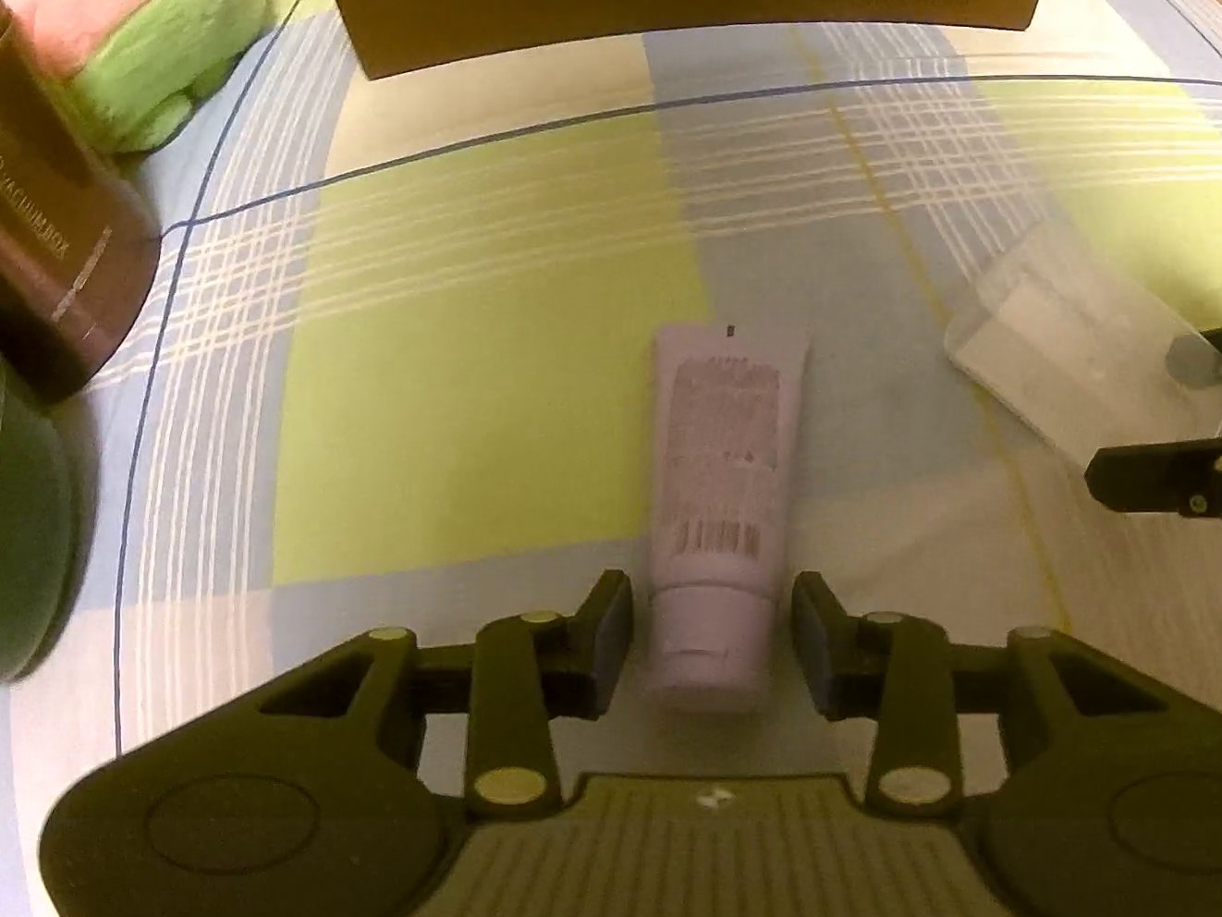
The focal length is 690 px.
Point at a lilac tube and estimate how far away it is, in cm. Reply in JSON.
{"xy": [726, 473], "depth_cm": 15.8}
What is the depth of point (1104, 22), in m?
0.310
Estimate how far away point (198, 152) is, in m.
0.259
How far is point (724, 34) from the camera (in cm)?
28.2
